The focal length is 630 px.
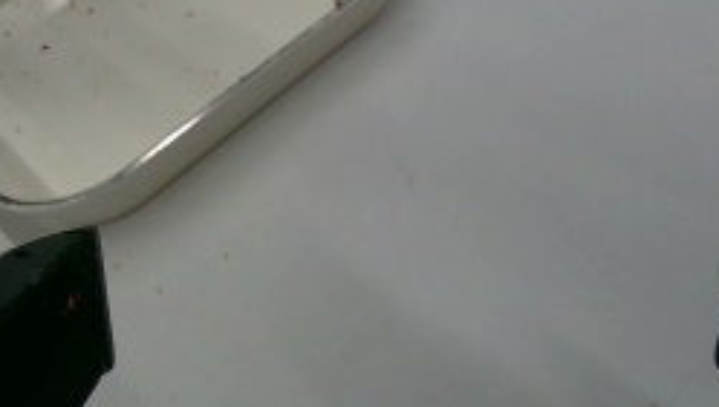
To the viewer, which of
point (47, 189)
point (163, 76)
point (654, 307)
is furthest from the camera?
point (163, 76)

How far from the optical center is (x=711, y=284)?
13.5 centimetres

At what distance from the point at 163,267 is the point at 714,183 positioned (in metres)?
0.137

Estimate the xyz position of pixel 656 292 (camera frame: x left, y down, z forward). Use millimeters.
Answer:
(-64, 19, 135)

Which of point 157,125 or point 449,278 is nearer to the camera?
point 449,278

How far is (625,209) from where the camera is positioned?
14.9 cm

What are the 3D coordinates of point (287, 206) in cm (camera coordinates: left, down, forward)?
(1.9, 0.1, 16.7)

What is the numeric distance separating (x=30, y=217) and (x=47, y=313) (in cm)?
9.5

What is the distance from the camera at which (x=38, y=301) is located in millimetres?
73

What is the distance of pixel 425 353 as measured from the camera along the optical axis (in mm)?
136

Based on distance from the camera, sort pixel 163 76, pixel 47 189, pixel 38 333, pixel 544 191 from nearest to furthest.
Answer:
pixel 38 333 < pixel 544 191 < pixel 47 189 < pixel 163 76

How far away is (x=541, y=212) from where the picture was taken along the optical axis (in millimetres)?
152

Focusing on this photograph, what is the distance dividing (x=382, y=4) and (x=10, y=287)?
156mm

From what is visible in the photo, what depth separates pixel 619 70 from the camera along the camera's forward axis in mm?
176

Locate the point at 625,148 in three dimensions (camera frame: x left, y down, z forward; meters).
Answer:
(-0.067, -0.014, 0.160)

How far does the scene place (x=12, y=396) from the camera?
68mm

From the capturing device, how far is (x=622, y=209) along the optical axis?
5.88 inches

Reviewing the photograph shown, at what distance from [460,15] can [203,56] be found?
3.33 inches

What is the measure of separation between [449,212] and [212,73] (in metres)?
0.093

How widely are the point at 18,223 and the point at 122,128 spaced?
4.1 centimetres

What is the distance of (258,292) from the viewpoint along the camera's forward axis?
152 mm

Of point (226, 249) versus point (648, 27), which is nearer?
point (226, 249)

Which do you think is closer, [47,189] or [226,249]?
[226,249]
